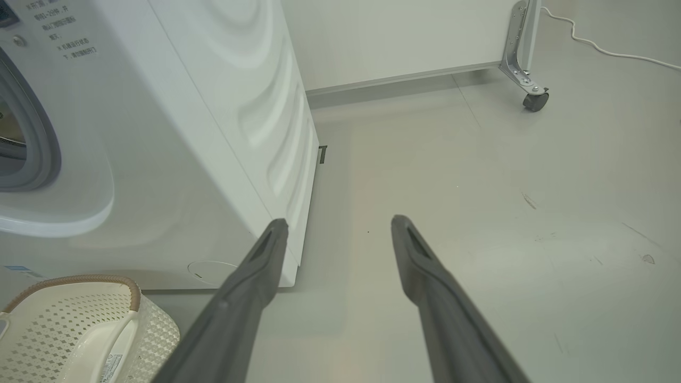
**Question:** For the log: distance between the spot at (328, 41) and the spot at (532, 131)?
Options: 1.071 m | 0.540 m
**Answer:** 0.540 m

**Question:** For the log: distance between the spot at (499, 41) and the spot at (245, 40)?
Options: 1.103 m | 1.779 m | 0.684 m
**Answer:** 0.684 m

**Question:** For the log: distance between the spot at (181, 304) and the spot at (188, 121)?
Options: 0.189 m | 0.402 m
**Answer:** 0.402 m

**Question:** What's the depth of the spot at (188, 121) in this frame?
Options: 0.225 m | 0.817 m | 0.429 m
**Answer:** 0.225 m

